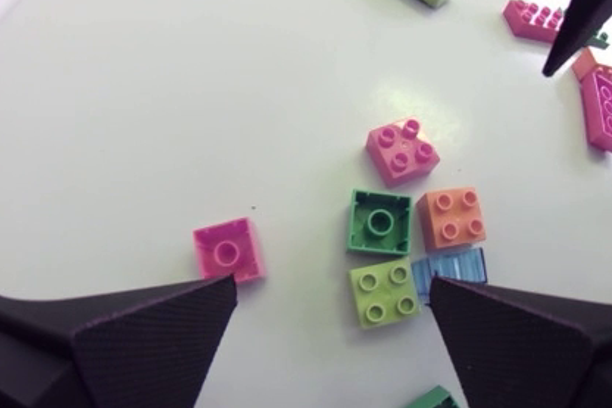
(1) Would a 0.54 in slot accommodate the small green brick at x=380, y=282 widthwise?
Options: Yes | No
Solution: No
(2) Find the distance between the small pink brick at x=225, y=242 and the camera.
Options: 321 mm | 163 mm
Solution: 163 mm
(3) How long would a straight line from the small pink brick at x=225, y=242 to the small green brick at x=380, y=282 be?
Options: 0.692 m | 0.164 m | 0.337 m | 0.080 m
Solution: 0.080 m
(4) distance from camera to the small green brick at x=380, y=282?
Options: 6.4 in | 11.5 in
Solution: 6.4 in
